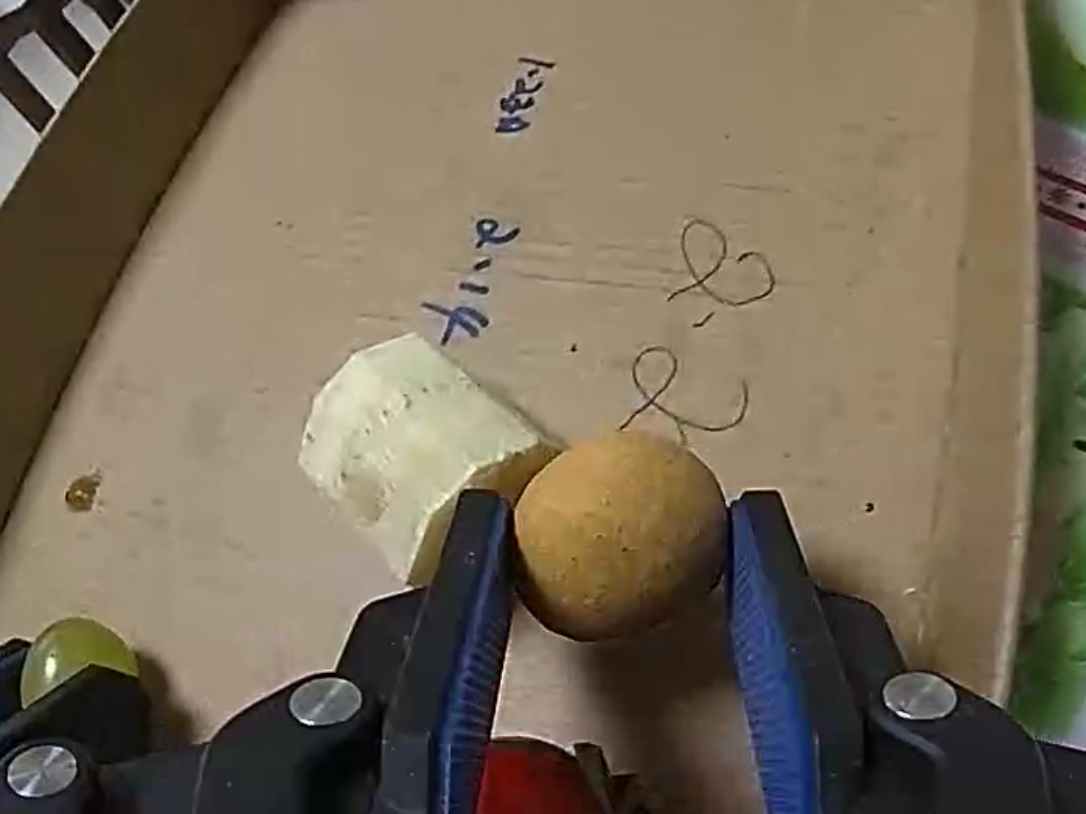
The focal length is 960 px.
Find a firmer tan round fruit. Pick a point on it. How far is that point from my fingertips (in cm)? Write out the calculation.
Where the fingertips would meet: pixel (620, 535), depth ≈ 12.9 cm
Firmer tan round fruit: pixel (620, 536), depth ≈ 11.0 cm
Ahead = object depth − fingertip depth = 11.0 − 12.9 = -1.9 cm
Right of the fingertips ≈ 0.0 cm
Down from the fingertips ≈ -0.5 cm
Total distance = √(ahead² + right² + down²) = √((-1.9)² + 0.0² + (-0.5)²) = 2.0 cm
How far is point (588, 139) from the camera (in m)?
0.193
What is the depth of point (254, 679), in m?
0.147
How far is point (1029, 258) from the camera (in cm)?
11.4
